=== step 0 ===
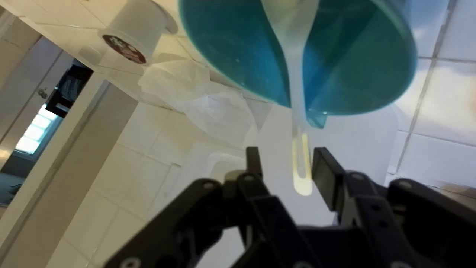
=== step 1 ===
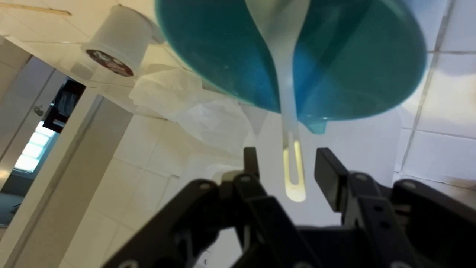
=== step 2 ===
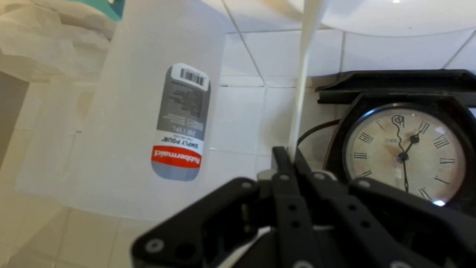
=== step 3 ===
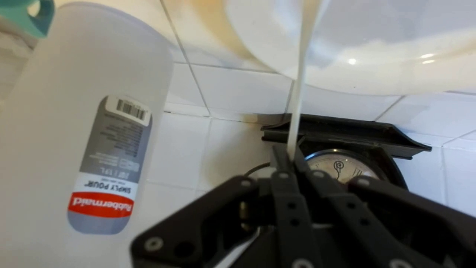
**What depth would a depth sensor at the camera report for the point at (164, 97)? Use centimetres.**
26.0 centimeters.

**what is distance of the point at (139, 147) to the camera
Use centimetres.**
22.1 centimeters.

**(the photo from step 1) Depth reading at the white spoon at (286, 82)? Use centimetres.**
14.4 centimeters.

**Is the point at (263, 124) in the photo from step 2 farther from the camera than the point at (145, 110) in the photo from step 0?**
No.

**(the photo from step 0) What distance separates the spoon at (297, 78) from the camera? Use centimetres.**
15.2 centimeters.

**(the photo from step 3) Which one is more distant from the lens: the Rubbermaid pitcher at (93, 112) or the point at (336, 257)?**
The Rubbermaid pitcher at (93, 112).

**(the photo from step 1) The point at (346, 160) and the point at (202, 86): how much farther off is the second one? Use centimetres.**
11.5 centimeters.

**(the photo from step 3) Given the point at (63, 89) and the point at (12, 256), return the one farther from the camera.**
The point at (63, 89).

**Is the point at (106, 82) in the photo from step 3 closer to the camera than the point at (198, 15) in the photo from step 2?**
Yes.

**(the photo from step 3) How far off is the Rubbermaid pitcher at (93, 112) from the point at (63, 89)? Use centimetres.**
2.9 centimeters.

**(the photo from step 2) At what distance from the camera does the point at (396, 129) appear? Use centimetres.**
32.6 centimeters.

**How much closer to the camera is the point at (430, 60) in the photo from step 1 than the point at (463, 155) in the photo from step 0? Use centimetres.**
9.4 centimeters.

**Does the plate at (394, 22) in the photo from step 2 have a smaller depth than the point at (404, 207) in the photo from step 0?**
No.

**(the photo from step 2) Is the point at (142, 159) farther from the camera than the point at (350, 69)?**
No.

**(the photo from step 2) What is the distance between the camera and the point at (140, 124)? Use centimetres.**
22.6 centimeters.

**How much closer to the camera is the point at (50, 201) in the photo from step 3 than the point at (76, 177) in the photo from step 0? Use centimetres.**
47.7 centimeters.

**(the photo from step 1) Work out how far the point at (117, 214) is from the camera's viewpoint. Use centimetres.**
56.0 centimeters.

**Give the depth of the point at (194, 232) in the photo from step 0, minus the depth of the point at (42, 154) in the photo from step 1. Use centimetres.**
-428.6 centimeters.

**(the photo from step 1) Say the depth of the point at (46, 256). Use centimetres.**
60.5 centimeters.

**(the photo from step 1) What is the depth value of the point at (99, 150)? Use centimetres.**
66.6 centimeters.

